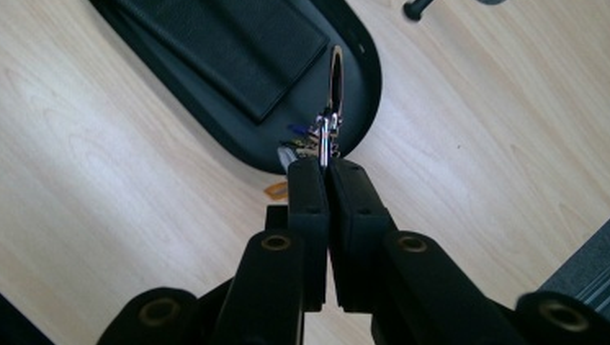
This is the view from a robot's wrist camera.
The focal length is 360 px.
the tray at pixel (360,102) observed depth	0.320 meters
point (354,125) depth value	0.320 meters
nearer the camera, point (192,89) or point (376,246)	point (376,246)
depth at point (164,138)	0.307 meters
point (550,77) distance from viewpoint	0.343 meters
